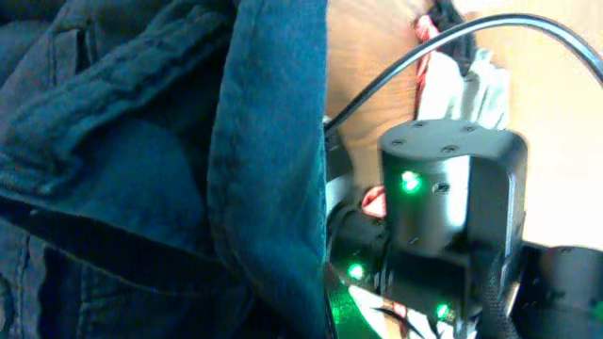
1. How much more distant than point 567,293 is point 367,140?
12.2 inches
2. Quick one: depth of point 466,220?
5.7 inches
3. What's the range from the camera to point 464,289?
6.3 inches
